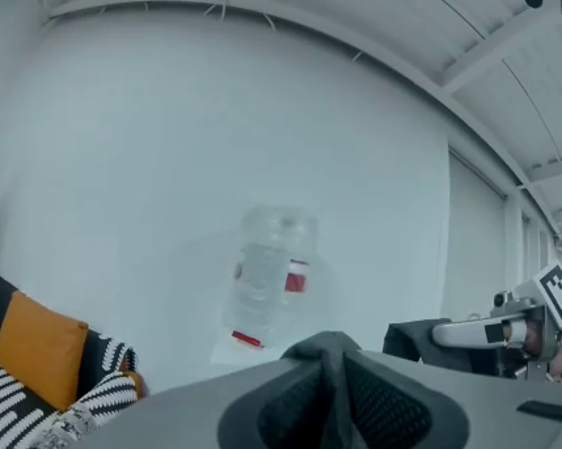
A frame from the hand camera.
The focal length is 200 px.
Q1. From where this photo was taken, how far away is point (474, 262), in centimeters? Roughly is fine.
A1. Approx. 127 cm.

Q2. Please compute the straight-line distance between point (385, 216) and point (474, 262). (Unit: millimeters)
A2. Approx. 1307 mm.

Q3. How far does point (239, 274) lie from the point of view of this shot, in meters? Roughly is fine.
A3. Approx. 0.61 m.

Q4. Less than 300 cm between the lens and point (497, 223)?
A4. Yes.

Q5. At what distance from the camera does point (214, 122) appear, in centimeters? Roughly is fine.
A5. Approx. 98 cm.

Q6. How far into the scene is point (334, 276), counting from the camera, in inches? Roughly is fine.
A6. Approx. 35 in.

